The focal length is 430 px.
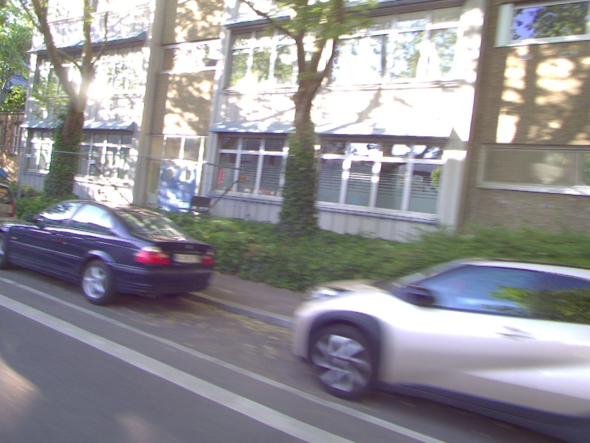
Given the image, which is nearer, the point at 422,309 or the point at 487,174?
the point at 422,309

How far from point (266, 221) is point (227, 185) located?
5.41 ft

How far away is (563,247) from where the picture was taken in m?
7.13

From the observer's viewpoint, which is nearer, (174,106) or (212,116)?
(212,116)

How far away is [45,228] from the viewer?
21.8 feet

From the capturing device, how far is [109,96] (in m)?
19.0

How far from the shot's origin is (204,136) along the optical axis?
1721 cm

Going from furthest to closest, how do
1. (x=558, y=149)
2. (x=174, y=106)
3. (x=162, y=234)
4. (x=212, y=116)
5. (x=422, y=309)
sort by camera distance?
(x=174, y=106)
(x=212, y=116)
(x=558, y=149)
(x=162, y=234)
(x=422, y=309)

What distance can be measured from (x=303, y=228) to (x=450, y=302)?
638cm

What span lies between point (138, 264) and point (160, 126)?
45.4ft

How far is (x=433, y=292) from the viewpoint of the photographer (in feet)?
12.9

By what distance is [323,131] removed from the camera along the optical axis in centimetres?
1355

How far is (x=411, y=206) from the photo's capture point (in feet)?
41.9

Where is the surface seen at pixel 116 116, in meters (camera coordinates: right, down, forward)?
(-7.92, -4.49, 18.75)

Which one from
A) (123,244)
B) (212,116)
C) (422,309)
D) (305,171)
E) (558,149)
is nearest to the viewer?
(422,309)

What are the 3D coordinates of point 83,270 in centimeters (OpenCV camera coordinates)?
(-313, 70, 622)

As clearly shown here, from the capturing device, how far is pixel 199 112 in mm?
17290

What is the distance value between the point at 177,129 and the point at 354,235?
1012 cm

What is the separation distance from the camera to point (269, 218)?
14801 millimetres

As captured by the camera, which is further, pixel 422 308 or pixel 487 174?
pixel 487 174

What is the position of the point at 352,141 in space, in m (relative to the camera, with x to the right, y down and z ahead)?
(1.81, -2.42, 13.79)

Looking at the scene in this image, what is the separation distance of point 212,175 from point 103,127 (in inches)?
247

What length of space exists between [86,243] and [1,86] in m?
52.9
